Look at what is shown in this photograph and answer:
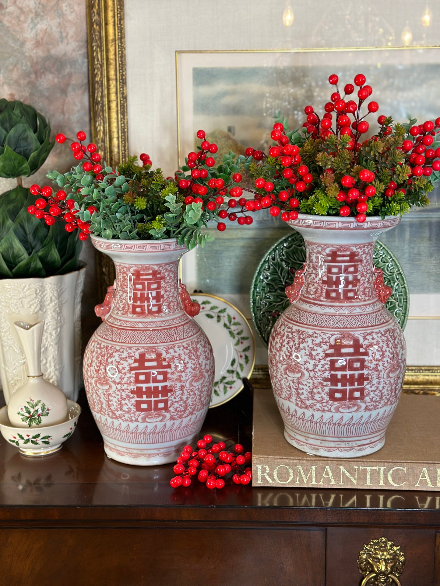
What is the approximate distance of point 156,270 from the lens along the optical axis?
0.79 metres

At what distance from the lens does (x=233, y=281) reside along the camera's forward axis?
103 centimetres

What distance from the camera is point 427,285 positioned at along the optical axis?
3.34 feet

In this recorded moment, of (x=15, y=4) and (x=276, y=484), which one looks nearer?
(x=276, y=484)

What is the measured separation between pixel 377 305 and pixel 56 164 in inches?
25.4

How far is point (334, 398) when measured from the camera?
0.74 meters

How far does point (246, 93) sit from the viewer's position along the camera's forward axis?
967 millimetres

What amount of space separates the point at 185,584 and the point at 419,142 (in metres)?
0.66

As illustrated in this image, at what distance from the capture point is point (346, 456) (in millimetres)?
770

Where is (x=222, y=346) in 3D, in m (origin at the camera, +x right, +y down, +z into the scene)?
(0.00, 0.10, 1.01)

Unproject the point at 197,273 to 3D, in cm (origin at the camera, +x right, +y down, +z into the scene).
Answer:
(-4, -4, 103)

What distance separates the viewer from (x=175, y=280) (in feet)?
2.68

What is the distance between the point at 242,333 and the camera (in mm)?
1005

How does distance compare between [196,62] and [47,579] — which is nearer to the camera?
[47,579]

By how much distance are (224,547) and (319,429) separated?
0.66ft

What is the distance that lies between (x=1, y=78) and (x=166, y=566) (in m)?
0.87

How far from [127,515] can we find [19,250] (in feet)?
1.47

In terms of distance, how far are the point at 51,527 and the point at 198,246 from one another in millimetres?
528

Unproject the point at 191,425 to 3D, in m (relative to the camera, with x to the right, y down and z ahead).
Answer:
(-0.04, 0.20, 0.82)

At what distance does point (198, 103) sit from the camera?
3.19 feet

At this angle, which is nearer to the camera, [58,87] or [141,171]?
[141,171]
